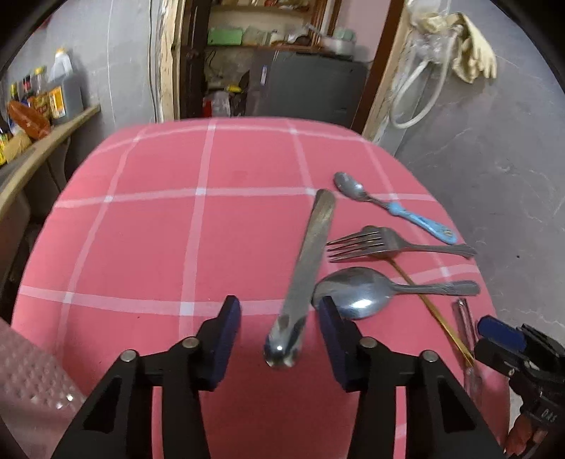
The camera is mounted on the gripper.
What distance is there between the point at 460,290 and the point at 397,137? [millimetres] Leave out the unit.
754
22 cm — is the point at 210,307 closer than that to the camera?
Yep
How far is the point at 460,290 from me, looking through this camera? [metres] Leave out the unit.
0.138
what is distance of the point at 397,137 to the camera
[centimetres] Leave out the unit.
66.4
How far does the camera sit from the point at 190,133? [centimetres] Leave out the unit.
22.1
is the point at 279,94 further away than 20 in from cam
Yep
